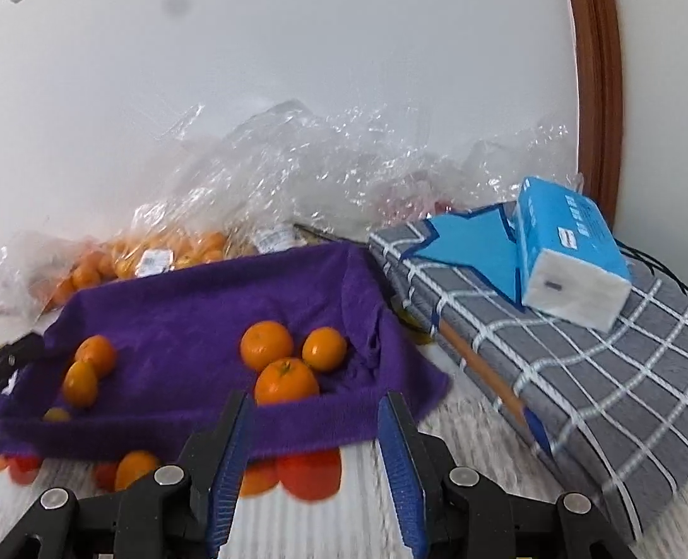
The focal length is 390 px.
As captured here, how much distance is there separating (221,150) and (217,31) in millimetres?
168

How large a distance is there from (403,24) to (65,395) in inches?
22.22

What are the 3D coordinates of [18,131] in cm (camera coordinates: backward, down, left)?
(-42.0, -24.9, 50.5)

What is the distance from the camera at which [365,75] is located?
0.463m

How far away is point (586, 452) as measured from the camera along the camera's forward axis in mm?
163

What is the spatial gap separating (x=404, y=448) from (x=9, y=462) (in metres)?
0.346

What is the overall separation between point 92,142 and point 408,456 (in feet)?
1.923

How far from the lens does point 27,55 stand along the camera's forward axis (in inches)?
14.35

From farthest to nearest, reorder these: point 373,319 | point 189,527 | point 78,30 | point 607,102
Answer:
point 607,102, point 78,30, point 373,319, point 189,527

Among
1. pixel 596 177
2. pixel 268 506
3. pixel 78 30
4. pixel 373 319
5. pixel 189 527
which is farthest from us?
pixel 596 177

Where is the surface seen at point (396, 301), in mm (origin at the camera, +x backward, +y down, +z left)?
(-365, 21, -50)

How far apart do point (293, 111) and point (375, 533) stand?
18.46 inches

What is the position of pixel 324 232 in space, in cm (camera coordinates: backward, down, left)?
(-42.9, -5.3, 2.1)

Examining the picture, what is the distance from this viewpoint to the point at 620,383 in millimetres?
215

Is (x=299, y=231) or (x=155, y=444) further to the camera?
(x=299, y=231)

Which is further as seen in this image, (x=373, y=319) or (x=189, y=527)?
(x=373, y=319)

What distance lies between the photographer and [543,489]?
7.22 inches

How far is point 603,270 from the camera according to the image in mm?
246

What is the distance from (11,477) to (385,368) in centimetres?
32.3

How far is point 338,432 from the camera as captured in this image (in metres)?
0.227

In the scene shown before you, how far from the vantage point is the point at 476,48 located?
449 millimetres

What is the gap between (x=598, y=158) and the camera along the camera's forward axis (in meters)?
0.491

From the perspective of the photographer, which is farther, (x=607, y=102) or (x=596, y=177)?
(x=596, y=177)
